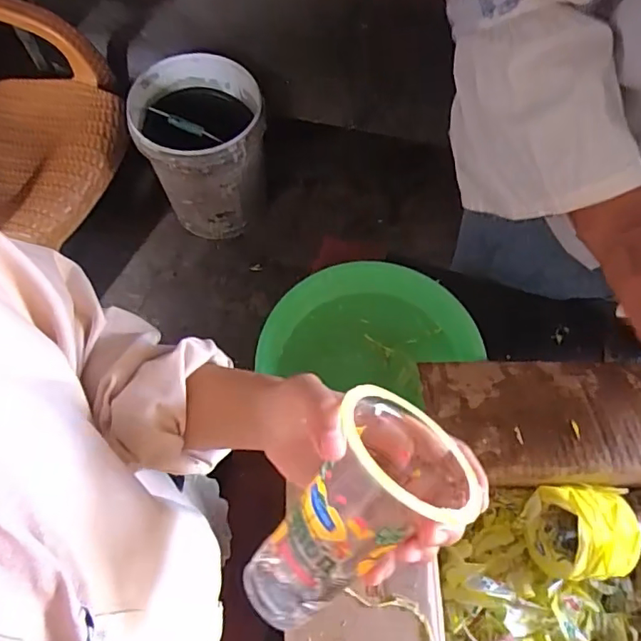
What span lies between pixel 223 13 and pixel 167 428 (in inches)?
51.36

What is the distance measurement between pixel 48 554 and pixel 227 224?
123.5cm

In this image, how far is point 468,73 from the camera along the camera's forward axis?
434 millimetres

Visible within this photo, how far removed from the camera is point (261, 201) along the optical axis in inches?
57.46

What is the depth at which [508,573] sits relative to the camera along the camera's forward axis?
47.0 centimetres

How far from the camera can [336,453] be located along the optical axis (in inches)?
8.92

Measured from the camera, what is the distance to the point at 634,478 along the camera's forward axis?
0.468 m

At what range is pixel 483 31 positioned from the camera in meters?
0.407

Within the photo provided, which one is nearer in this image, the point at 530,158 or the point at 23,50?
the point at 530,158

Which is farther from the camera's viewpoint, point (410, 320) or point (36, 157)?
point (36, 157)

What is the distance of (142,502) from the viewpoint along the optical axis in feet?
1.007

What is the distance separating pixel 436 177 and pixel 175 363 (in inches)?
46.77

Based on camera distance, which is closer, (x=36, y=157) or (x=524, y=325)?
(x=524, y=325)

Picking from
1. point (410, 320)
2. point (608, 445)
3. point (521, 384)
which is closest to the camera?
point (608, 445)

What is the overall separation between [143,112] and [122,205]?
0.276 m

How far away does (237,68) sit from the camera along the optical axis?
4.104 ft

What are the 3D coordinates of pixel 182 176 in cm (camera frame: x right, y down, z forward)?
(-31.1, -32.4, 120.5)

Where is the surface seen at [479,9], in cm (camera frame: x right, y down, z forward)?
(12.1, -23.6, 40.6)

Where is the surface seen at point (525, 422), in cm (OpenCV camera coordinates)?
(18.7, 9.3, 48.3)

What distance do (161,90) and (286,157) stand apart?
351 millimetres

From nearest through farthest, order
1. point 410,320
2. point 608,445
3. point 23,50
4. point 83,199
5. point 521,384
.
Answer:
point 608,445
point 521,384
point 410,320
point 83,199
point 23,50

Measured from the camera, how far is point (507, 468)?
459 mm

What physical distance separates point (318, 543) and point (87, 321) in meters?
0.240
